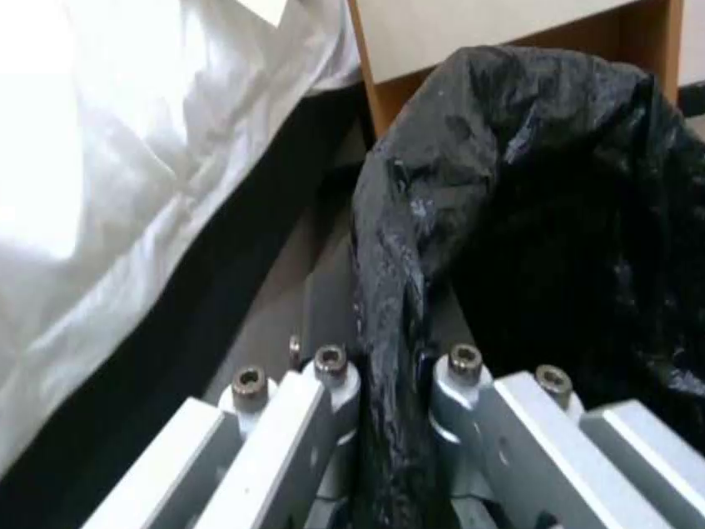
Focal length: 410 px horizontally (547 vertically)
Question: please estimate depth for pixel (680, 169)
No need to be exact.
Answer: 15 centimetres.

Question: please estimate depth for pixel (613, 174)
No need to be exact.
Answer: 16 centimetres.

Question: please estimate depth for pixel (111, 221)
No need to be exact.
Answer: 26 centimetres.

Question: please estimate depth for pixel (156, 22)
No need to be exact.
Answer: 30 centimetres.

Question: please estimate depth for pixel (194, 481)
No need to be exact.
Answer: 7 centimetres.

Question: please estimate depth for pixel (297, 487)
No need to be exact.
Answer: 7 centimetres.

